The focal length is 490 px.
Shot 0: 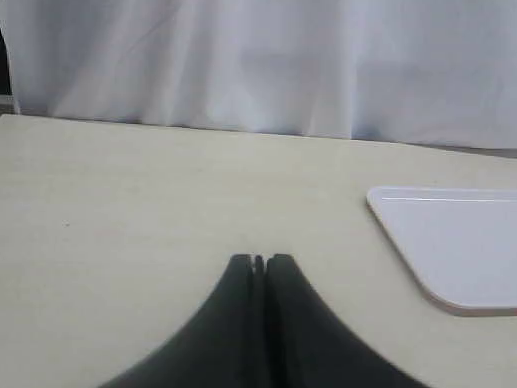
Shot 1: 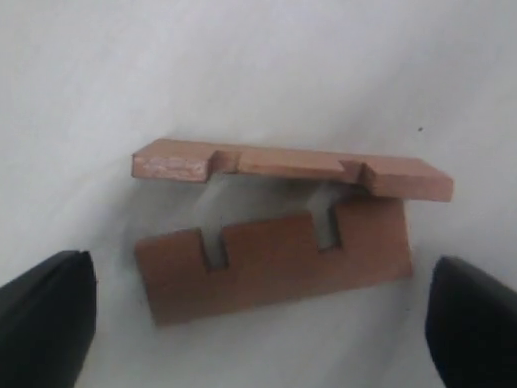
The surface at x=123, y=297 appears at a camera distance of 0.146 metres.
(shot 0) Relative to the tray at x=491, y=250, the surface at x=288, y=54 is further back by 0.157 metres.
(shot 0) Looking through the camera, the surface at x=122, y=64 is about 0.659 metres away.
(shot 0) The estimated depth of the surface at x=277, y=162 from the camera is 0.635 metres.
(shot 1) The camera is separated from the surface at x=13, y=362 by 0.077 metres.
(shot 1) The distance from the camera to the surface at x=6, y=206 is 0.141 metres.
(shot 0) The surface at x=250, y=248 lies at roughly 0.468 metres from the camera.
